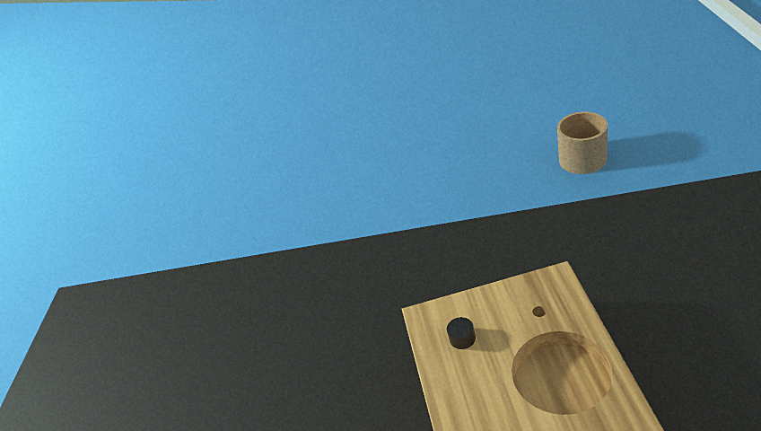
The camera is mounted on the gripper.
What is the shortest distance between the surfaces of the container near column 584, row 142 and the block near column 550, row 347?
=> Approx. 4 inches
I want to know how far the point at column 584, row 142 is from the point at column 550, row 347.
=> Approx. 6 inches
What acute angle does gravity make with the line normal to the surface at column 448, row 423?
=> Approx. 0°
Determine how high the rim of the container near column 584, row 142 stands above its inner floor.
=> Approx. 1 inch
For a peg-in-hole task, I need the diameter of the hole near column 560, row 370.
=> Approx. 2 inches
